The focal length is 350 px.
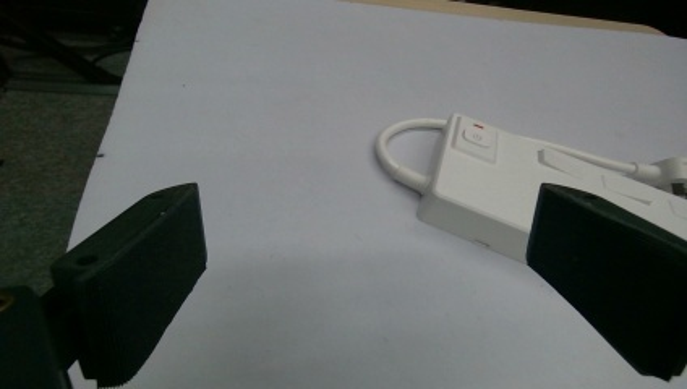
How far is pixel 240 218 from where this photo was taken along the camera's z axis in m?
0.192

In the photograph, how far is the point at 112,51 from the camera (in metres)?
1.379

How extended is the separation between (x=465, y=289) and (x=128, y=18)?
1.717 metres

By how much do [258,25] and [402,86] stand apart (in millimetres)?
148

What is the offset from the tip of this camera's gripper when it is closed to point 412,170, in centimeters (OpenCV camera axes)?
(3.3, -1.7, 11.0)

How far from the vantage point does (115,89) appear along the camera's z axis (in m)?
1.262

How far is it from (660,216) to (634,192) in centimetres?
2.0

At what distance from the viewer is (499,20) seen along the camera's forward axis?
44.5 cm

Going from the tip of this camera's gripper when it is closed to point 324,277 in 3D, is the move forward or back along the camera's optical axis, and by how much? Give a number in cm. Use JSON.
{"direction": "forward", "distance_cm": 6.7}

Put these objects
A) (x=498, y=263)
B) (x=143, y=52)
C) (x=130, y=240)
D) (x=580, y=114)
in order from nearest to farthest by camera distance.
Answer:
(x=130, y=240)
(x=498, y=263)
(x=143, y=52)
(x=580, y=114)

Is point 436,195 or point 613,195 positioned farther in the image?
point 613,195

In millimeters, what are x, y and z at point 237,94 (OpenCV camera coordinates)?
(-78, -74, 258)

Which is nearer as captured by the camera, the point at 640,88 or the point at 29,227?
the point at 640,88

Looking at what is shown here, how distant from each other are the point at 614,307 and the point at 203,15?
0.362 meters

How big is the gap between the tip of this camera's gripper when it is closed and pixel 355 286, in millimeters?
81

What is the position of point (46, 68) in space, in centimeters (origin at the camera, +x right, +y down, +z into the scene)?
(-106.5, -45.1, 124.9)

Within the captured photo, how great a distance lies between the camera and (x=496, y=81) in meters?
0.343

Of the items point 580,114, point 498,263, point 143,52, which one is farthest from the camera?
point 580,114

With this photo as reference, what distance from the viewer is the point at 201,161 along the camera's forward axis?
0.697ft

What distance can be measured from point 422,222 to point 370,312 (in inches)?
2.64

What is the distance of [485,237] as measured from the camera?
204mm

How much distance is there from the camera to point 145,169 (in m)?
0.200

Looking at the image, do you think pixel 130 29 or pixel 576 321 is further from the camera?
pixel 130 29

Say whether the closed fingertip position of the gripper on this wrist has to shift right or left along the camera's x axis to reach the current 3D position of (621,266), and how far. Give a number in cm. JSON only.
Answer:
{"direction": "right", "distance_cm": 4.7}

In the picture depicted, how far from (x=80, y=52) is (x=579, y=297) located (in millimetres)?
1749

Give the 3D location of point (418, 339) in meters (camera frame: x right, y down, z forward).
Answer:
(0.036, 0.069, 0.167)

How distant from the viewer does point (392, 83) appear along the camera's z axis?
306mm
